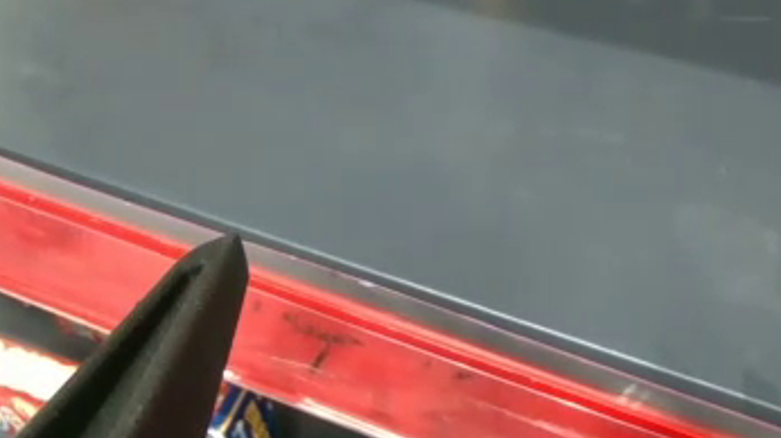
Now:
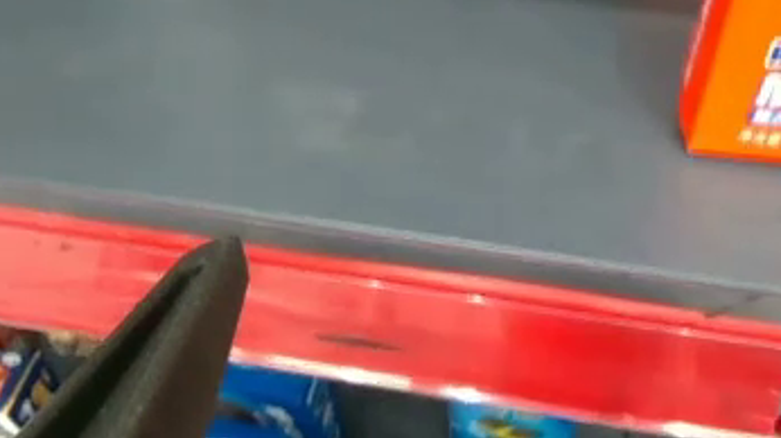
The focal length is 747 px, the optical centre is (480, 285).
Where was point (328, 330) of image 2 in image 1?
out of view
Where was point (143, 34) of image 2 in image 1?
[525, 114]
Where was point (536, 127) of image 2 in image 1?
out of view
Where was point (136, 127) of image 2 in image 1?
[537, 237]
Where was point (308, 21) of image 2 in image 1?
[708, 123]
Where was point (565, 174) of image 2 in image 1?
out of view
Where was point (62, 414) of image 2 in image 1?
on the gripper
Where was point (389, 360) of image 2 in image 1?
out of view
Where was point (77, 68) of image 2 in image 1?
[459, 148]
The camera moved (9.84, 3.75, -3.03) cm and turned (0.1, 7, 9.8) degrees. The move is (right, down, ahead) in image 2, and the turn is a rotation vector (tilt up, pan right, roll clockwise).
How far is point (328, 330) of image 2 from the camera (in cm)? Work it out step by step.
Match in image 1: out of view, so can't triangulate
Depth ≈ 22.2 cm
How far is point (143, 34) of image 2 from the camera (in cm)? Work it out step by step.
Match in image 1: (525, 114)
Lens distortion: small
Without the rotation = (525, 114) rotated by (-0.1, -7, -9.8) degrees = (404, 118)
Disparity in x = 404 − 143 = 261 px
Pixels from centre = 404 − 480 = -76 px
Depth = (focal length × move right − pixels from centre × move ahead) / disparity = (747 × 9.84 − (-76) × (-3.03)) / 261 = (7350.48 − 230.28) / 261 = 7120.2 / 261 = 27.3 cm
